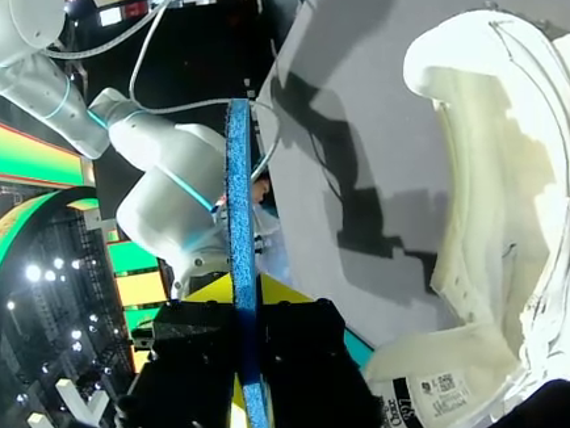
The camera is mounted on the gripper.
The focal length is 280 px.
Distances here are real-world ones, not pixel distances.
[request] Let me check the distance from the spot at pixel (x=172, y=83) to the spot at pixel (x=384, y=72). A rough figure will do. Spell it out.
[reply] two hundred thirty-six centimetres
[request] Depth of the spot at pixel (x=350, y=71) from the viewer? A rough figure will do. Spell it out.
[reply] thirty-two centimetres
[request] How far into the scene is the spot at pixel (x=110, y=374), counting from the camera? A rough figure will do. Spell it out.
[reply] five hundred twenty-five centimetres
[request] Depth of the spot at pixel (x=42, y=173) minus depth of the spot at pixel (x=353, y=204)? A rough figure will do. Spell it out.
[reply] three hundred fifty-four centimetres
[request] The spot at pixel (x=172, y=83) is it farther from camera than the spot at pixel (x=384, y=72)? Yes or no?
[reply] yes
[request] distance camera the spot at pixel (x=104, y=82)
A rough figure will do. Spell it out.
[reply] one hundred eighty-five centimetres
